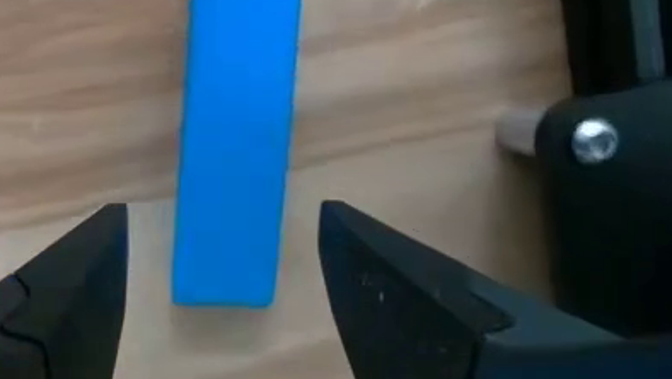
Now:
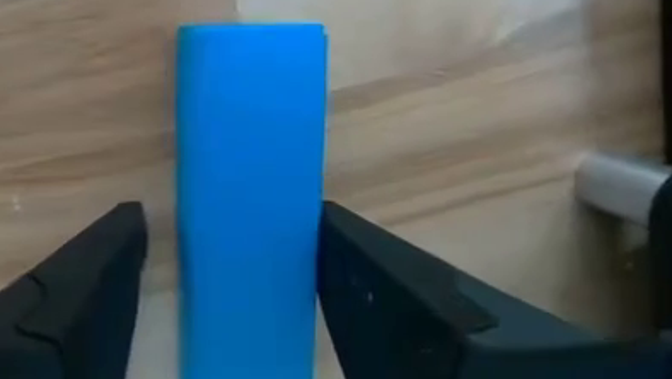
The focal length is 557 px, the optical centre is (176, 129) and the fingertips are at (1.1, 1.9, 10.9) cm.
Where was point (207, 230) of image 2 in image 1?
[198, 153]
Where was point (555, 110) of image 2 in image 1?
[470, 68]
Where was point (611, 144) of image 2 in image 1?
[525, 97]
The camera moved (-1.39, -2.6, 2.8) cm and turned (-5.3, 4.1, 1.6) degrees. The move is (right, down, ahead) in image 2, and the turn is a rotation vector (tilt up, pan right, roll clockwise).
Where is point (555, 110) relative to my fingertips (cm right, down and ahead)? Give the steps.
In image 1: (470, 68)
Lens distortion: small
With the camera's turn undone = (470, 68) rotated by (5.3, -4.1, -1.6) degrees = (422, 11)
Shift in x = 422 - 555 = -133 px
Pixels from centre = 422 - 176 = 246 px
Depth = (focal length × move right - pixels from centre × move ahead) / shift = (557 × (-1.39) - 246 × 2.8) / (-133) = (-774.23 - 688.8) / (-133) = -1463.03 / (-133) = 11.0 cm
Right of the camera = (x - centre x) × depth / focal length = (555 - 176) × 11.0 / 557 = 7.5 cm
Down from the camera = (y - centre y) × depth / focal length = (110 - 129) × 11.0 / 557 = -0.4 cm
Offset = (right, down, depth) - fingertips = (7.5, -0.4, 11.0) - (1.1, 1.9, 10.9) = (6.4, -2.3, 0.1) cm
Would closing now pinch that exact spot? no
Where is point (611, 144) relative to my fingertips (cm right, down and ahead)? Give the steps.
In image 1: (525, 97)
Lens distortion: small
With the camera's turn undone = (525, 97) rotated by (5.3, -4.1, -1.6) degrees = (473, 38)
Shift in x = 473 - 611 = -138 px
Pixels from centre = 473 - 176 = 297 px
Depth = (focal length × move right - pixels from centre × move ahead) / shift = (557 × (-1.39) - 297 × 2.8) / (-138) = (-774.23 - 831.6) / (-138) = -1605.83 / (-138) = 11.6 cm
Right of the camera ≈ 9.2 cm
Down from the camera ≈ 0.3 cm
Offset = (right, down, depth) - fingertips = (9.2, 0.3, 11.6) - (1.1, 1.9, 10.9) = (8.1, -1.6, 0.7) cm
Would closing now pinch that exact spot? no
